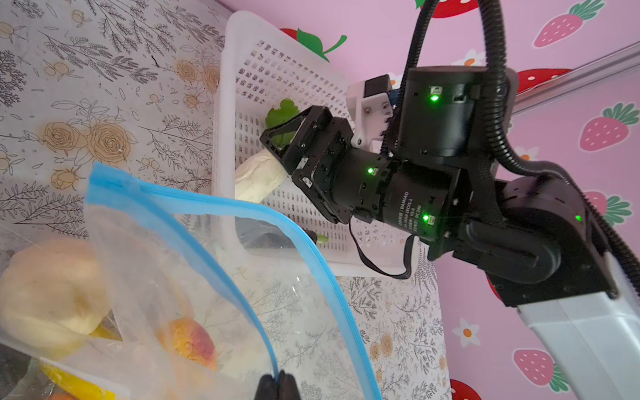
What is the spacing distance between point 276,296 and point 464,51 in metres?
0.57

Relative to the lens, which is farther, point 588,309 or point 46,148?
point 46,148

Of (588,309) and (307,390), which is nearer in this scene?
(588,309)

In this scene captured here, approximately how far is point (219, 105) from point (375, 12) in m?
0.38

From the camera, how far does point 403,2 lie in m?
0.53

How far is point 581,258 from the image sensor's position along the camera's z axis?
20.4cm

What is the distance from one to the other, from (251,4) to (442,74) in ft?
1.31

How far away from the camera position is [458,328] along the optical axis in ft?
2.59

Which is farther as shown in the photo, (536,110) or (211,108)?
(536,110)

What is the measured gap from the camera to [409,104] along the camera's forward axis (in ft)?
0.76

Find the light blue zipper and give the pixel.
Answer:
(224, 210)

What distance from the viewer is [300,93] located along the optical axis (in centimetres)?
46.3

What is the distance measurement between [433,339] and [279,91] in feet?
1.95

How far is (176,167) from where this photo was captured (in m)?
0.34

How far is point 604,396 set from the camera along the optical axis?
0.23 metres

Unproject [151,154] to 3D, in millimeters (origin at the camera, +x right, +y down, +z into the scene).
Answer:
(-193, -48, 323)

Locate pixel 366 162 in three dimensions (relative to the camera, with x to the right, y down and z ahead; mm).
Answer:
(40, -31, 289)

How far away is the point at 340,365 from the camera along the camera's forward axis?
0.47m
